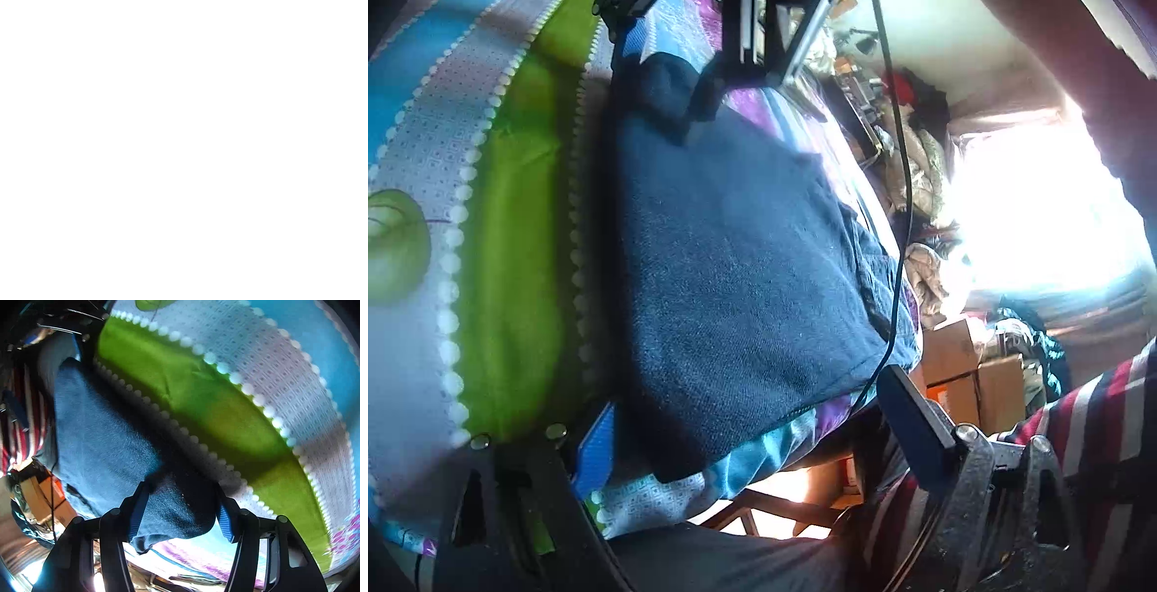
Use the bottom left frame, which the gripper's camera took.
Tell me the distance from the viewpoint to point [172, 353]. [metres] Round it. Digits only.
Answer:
0.09
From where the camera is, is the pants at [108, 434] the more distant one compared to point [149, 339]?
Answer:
yes
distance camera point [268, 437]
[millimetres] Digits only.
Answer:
93
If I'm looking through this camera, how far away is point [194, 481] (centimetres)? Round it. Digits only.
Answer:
12
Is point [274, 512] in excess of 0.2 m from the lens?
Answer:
no
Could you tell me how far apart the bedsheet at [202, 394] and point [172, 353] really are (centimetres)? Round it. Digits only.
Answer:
4
